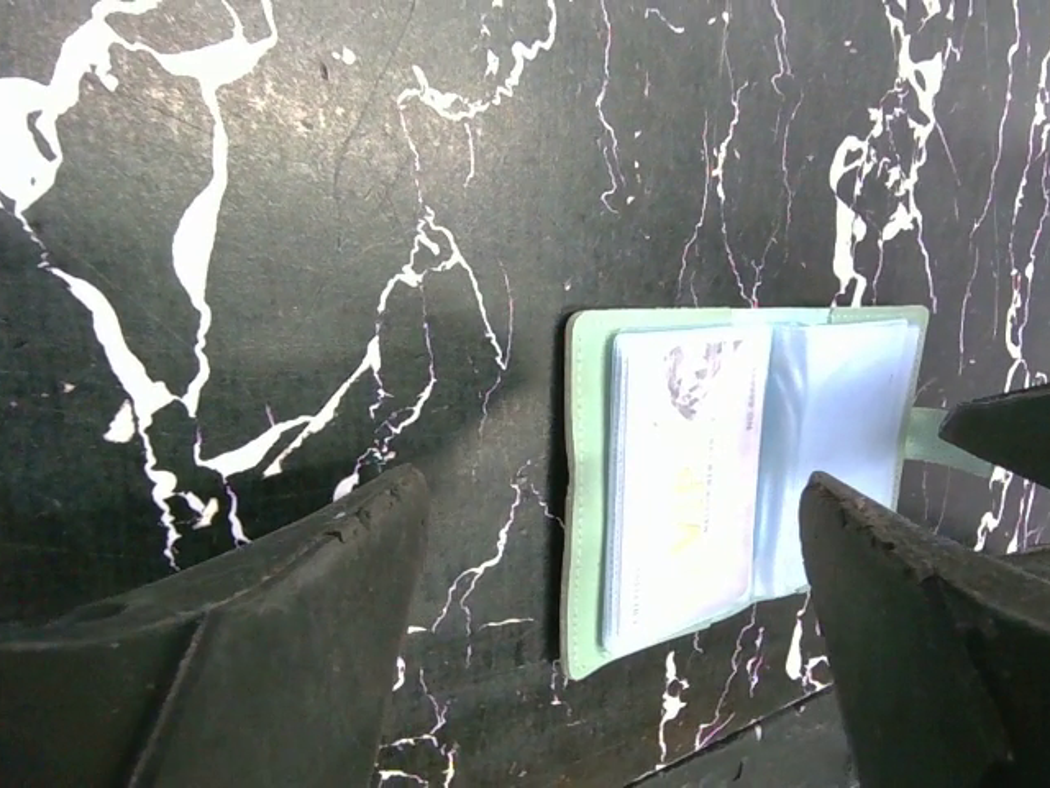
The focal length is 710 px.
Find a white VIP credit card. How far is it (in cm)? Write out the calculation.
Location: (689, 370)
Edge pixels: (681, 628), (692, 328)
Span in the image = √((692 − 681)² + (628 − 328)²) = 300 px
Real span ≈ 9.2 cm
Distance from the camera = focal length × real span ÷ span in the image = 710 × 9.2 ÷ 300 = 21.8 cm
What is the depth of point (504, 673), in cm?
19.5
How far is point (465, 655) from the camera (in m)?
0.186
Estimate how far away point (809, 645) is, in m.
0.282
